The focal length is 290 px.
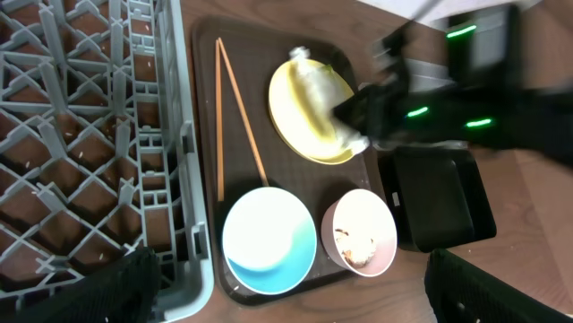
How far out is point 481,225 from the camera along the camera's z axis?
60.7 centimetres

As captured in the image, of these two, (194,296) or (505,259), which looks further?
(505,259)

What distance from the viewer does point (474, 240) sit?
0.584 meters

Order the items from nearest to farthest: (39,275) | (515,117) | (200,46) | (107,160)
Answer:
(515,117), (39,275), (107,160), (200,46)

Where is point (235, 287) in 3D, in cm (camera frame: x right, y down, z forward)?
(-6.3, 14.8, 34.1)

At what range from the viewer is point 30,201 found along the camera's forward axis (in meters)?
0.269

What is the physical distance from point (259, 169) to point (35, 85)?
25.7 centimetres

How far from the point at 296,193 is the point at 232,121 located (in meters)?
0.137

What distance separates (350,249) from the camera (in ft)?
1.417

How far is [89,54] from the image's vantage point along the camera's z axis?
32.6cm

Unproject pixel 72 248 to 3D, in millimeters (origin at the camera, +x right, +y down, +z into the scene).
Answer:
(-207, 83, 276)

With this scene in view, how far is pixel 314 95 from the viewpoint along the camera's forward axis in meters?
0.491

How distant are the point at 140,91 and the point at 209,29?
0.490 feet

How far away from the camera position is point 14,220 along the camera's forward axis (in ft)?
0.855

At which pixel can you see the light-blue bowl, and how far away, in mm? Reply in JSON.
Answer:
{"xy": [268, 242], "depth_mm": 374}

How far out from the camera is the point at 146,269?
0.287 feet

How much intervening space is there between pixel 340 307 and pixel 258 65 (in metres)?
0.379

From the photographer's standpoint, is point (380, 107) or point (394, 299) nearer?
point (380, 107)
